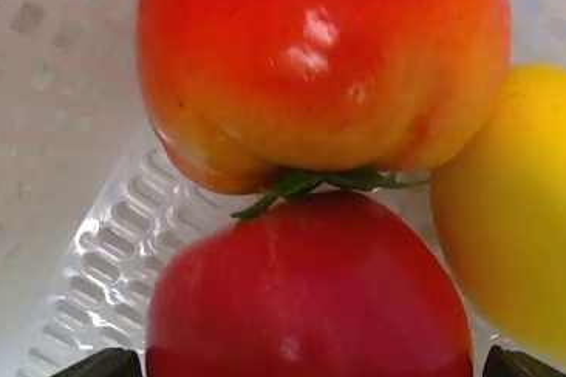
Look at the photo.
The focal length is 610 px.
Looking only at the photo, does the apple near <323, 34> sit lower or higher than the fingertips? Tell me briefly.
The apple near <323, 34> is higher in the photo.
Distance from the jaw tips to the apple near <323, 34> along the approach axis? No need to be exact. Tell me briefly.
The approach-axis offset between the TCP and the apple near <323, 34> is 1 cm.
